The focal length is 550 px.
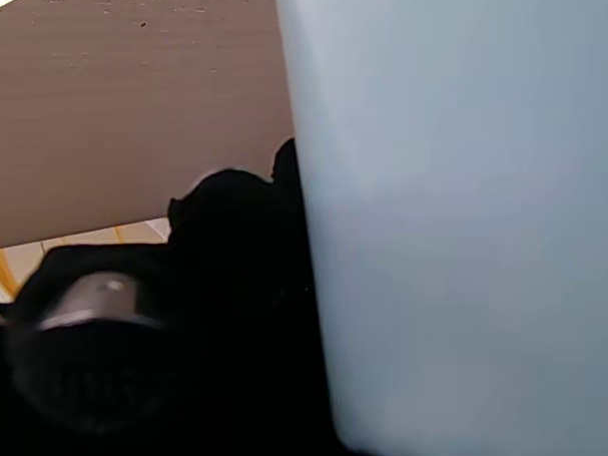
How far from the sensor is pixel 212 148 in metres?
0.426

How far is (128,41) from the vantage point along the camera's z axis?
251 mm

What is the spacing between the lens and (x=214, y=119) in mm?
374

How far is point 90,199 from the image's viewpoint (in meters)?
0.422

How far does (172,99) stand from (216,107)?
0.132 feet

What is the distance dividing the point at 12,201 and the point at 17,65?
0.165 meters

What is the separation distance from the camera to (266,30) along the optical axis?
29.6 centimetres

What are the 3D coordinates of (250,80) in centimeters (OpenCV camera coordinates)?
(-3.4, -9.1, 34.1)

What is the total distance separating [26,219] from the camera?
410 millimetres

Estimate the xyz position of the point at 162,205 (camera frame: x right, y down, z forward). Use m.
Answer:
(-0.136, -0.021, 0.514)

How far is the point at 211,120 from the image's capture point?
376 mm

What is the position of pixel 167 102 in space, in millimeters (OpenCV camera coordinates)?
(-83, -76, 325)

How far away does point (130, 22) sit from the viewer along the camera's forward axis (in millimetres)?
239

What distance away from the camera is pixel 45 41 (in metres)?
0.225
